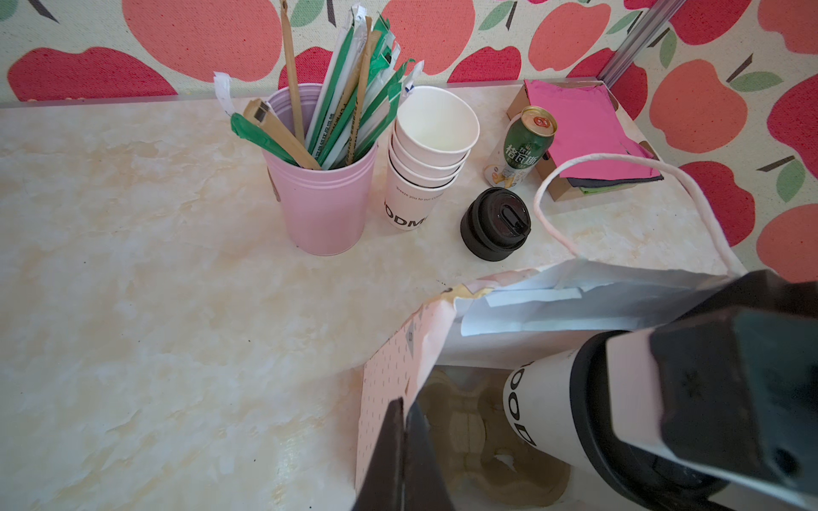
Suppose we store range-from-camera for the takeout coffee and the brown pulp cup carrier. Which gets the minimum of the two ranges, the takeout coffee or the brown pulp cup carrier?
the takeout coffee
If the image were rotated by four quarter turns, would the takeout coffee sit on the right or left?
right
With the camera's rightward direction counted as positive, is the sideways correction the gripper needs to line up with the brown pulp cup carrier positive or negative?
positive
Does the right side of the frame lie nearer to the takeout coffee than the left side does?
yes
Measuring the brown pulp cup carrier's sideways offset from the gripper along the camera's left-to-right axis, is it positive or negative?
positive
